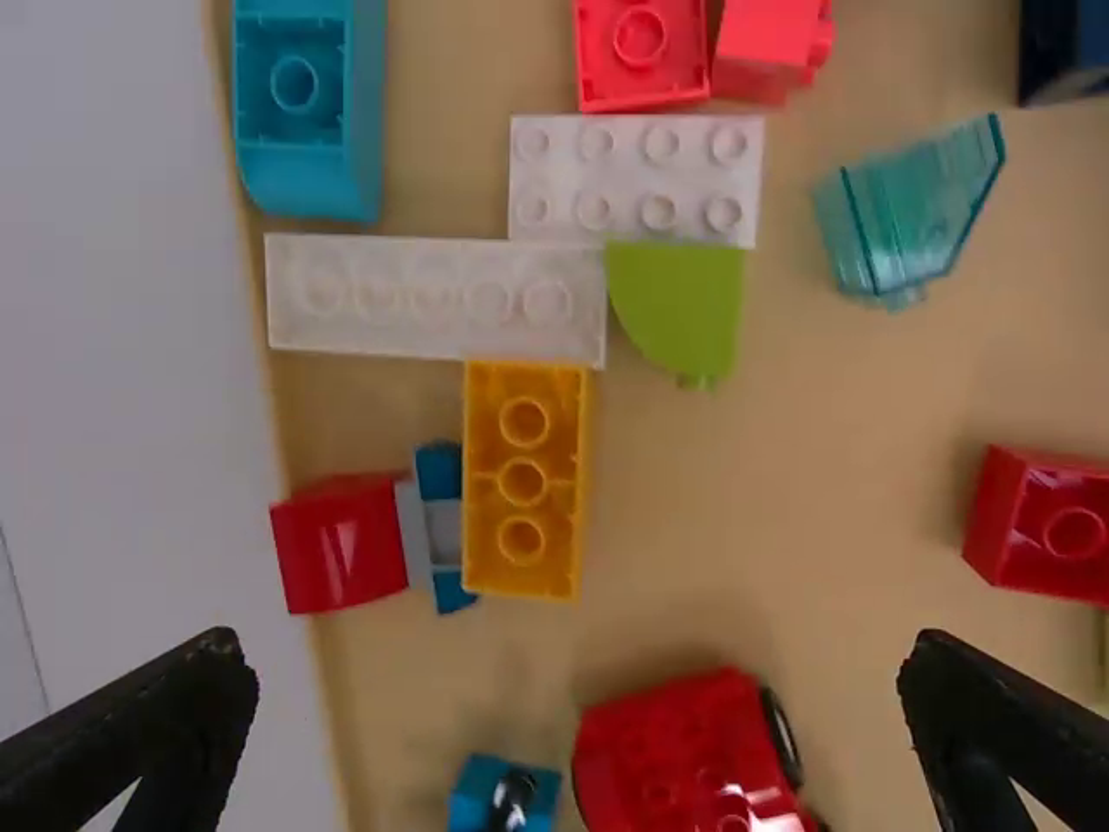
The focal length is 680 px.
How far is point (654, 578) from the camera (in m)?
0.20
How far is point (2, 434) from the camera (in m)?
0.23
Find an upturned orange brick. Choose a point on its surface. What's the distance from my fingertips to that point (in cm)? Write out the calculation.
Where the fingertips would meet: at (572, 668), depth ≈ 9.5 cm
Upturned orange brick: at (525, 481), depth ≈ 18.5 cm
Ahead = object depth - fingertip depth = 18.5 - 9.5 = 9.0 cm
Right of the fingertips ≈ -1.2 cm
Down from the fingertips ≈ -1.9 cm
Distance = sqrt(ahead^2 + right^2 + down^2) = sqrt(9.0^2 + (-1.2)^2 + (-1.9)^2) = 9.3 cm
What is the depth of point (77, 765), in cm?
6.3
